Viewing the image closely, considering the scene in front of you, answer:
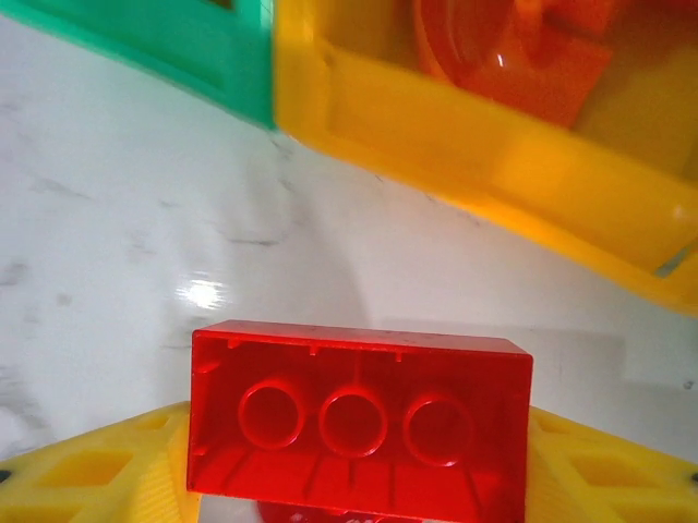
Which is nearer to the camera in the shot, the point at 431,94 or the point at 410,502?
the point at 410,502

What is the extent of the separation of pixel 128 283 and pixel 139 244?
0.61 inches

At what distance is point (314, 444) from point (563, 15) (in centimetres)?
11.7

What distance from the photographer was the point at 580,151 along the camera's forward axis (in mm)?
91

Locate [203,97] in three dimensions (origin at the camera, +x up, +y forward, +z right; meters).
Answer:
(0.050, 0.128, -0.044)

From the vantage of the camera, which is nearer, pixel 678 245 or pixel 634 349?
pixel 678 245

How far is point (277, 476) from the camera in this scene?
0.082m

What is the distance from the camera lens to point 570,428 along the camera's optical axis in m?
0.079

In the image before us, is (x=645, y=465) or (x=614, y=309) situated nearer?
(x=645, y=465)

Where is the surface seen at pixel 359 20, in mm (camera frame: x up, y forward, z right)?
(67, 116, 3)

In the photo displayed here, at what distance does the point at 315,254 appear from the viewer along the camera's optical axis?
0.149 metres

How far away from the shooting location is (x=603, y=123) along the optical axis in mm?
131

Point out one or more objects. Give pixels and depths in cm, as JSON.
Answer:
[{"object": "long red brick", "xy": [360, 420], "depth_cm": 8.2}]

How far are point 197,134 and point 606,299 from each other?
0.498ft

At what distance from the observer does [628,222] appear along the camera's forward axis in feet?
0.305

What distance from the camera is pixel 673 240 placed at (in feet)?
0.296

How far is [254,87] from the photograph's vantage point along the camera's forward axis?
0.116 metres
